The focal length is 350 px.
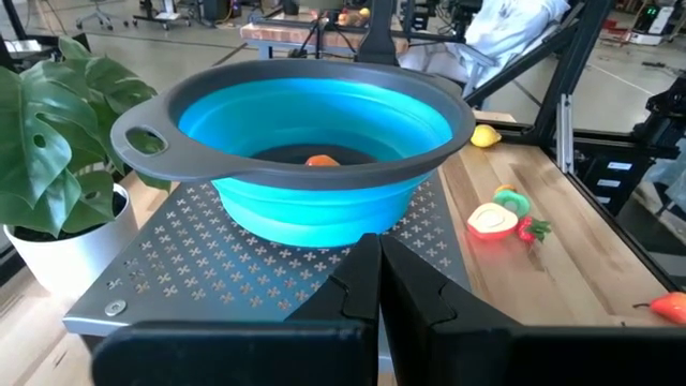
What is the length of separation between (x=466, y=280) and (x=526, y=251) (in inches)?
12.17

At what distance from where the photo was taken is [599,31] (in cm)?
64.6

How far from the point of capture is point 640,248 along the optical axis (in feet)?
1.627

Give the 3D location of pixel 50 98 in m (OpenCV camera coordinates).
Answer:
(-0.192, -0.065, 0.225)

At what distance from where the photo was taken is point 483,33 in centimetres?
196.7

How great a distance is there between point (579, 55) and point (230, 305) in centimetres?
77.1

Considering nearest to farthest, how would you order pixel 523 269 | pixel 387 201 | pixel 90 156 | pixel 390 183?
pixel 390 183
pixel 387 201
pixel 90 156
pixel 523 269

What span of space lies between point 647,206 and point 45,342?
3.467m

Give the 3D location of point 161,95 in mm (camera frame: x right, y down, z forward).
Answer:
(-118, -65, 222)

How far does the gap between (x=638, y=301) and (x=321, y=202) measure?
1.467 ft

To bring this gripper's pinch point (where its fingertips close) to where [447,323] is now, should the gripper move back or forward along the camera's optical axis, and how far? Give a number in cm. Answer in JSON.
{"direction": "back", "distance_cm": 5.2}

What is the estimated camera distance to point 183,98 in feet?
0.781

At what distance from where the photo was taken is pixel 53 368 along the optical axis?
299mm

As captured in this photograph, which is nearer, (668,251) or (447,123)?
(447,123)

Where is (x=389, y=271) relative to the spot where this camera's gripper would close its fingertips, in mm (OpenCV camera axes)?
(1, -1, -25)

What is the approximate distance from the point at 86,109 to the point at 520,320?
17.44 inches

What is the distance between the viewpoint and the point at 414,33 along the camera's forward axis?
2054 millimetres

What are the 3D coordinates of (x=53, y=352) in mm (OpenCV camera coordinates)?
(-263, 140, 310)

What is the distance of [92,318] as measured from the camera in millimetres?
189

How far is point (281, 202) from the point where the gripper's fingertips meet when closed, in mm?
90

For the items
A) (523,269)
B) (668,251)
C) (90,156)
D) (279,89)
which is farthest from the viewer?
(668,251)

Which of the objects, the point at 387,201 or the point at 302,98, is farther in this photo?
the point at 302,98

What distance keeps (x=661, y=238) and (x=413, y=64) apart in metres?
2.009

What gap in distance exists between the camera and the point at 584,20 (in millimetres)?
633

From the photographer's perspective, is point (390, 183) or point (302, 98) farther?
point (302, 98)

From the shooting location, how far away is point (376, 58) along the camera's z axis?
655mm

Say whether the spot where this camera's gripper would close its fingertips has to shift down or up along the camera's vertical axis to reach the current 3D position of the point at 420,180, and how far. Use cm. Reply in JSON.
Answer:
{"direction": "up", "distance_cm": 2.9}
